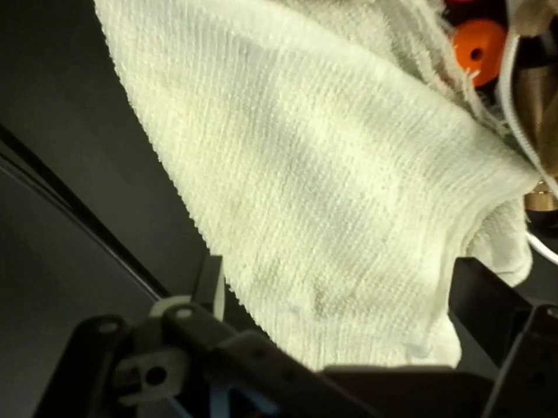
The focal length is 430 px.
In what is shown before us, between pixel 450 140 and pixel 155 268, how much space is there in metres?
0.218

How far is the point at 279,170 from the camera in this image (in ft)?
0.842

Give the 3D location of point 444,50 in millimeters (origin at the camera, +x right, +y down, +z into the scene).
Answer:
(88, -84, 232)

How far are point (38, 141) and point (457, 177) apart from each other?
26.4 centimetres

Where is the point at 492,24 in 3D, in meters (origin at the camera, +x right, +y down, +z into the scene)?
(0.111, -0.097, 0.230)

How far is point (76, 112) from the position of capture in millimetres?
266

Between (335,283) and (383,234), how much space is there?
0.047 meters

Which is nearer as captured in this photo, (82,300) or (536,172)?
(536,172)

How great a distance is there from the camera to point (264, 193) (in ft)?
0.871

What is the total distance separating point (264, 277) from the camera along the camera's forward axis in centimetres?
28.4

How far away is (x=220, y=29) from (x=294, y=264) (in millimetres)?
149

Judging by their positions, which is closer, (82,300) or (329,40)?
(329,40)

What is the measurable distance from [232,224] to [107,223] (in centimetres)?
9.7

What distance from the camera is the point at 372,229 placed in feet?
0.853

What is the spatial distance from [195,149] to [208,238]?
59 mm

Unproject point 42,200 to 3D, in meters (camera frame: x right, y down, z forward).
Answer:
(-0.163, -0.006, 0.286)

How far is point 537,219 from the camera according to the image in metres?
0.290

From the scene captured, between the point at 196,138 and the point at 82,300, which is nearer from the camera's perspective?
the point at 196,138

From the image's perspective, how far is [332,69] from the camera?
0.227 m

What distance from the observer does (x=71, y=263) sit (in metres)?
0.310

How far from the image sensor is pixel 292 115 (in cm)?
23.6
